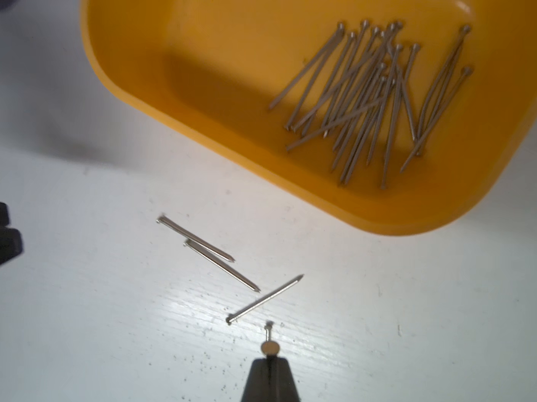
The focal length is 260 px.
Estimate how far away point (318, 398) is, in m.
0.213
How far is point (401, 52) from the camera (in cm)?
17.5
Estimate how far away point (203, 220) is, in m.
0.215
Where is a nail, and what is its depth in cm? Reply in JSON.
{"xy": [190, 243], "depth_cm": 21.9}
